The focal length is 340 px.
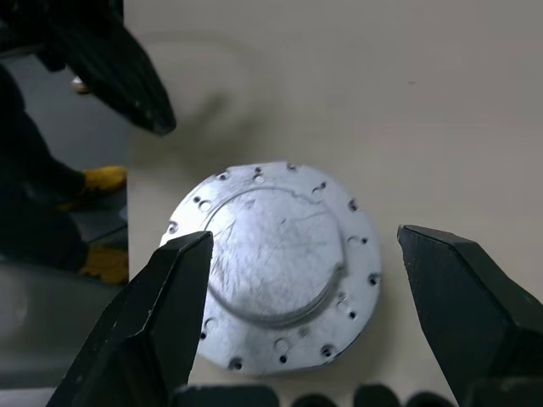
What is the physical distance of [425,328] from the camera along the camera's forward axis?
8.5cm

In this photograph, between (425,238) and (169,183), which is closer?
(425,238)

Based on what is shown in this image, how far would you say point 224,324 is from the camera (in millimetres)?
125

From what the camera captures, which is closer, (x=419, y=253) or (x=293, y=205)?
(x=419, y=253)

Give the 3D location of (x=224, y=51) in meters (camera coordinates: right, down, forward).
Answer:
(-0.033, -0.119, 0.256)

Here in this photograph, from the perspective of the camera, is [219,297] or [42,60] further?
[42,60]

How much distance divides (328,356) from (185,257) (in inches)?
2.83

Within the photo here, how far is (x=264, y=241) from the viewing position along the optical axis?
0.439ft

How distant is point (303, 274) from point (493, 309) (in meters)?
0.071

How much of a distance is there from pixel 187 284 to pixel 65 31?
13.5 centimetres

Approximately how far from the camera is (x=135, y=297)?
0.212 feet

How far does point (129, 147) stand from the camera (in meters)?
0.218

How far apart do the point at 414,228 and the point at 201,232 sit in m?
0.062

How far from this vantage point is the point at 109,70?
0.487ft

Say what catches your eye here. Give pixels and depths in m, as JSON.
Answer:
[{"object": "lid", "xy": [276, 267], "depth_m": 0.129}]

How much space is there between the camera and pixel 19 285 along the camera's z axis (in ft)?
0.868

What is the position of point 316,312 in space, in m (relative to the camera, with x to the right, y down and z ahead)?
(0.019, 0.040, 0.124)

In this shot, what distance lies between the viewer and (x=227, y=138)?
21.5cm
